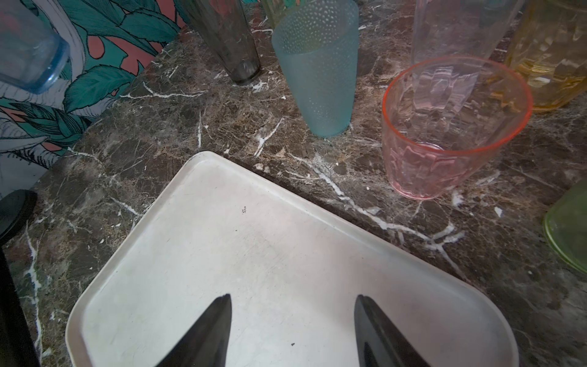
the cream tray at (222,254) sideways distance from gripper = 7.7 centimeters left
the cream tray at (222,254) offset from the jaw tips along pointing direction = 12.2 centimeters
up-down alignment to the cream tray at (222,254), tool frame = 8.4 centimeters down
